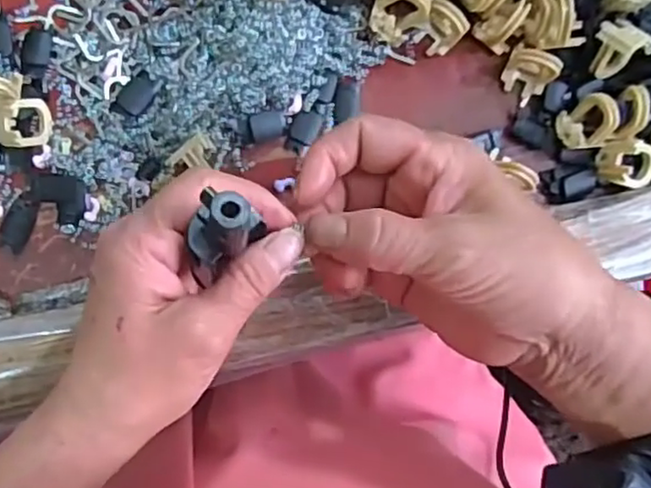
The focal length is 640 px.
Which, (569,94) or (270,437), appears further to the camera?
(569,94)

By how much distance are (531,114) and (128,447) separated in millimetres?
252

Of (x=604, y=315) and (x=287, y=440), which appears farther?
(x=287, y=440)

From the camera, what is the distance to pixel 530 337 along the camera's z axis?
0.775 feet

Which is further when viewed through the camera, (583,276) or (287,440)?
(287,440)

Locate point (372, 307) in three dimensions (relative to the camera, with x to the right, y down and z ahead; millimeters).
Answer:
(20, 30, 308)

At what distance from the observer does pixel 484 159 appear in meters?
0.239

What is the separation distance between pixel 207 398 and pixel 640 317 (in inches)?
8.42

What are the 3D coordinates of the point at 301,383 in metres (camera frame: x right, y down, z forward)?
(-0.015, 0.079, 0.360)

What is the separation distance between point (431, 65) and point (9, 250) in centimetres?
22.4

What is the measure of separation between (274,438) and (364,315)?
7.5cm

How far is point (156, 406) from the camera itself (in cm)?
20.7

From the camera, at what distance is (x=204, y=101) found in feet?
0.958

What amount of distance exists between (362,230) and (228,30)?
129mm

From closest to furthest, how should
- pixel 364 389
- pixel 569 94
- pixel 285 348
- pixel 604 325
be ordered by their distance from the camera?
pixel 604 325 → pixel 285 348 → pixel 569 94 → pixel 364 389

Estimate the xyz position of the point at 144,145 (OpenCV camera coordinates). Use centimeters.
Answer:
(-8.6, -4.7, 29.3)

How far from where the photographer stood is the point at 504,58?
33.7 cm

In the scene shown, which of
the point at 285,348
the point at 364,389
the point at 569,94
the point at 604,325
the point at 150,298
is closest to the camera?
the point at 150,298

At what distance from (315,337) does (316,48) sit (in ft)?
0.442

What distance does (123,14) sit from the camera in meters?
0.293

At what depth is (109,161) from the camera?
0.949 feet

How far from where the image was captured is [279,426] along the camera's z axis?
0.317 m

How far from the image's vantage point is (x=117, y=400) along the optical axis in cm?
20.3
